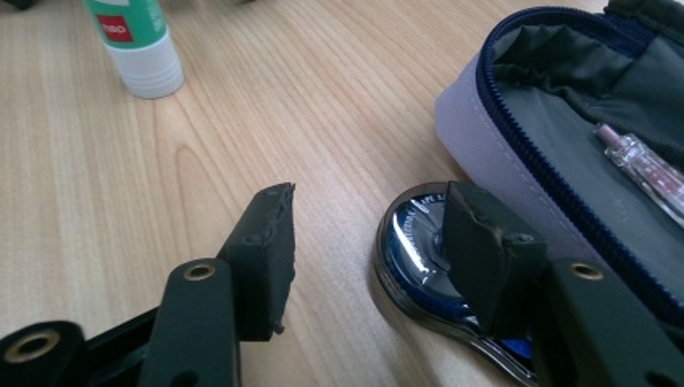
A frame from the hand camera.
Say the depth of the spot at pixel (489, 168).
8.9 centimeters

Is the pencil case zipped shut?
No, it's open.

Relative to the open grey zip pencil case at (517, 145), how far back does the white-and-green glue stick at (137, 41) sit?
4.2 centimeters

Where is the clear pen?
The clear pen is in the open pencil case.

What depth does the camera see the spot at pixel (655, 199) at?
13.4 centimeters

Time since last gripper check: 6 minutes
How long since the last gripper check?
6 minutes.

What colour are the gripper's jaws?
Black.

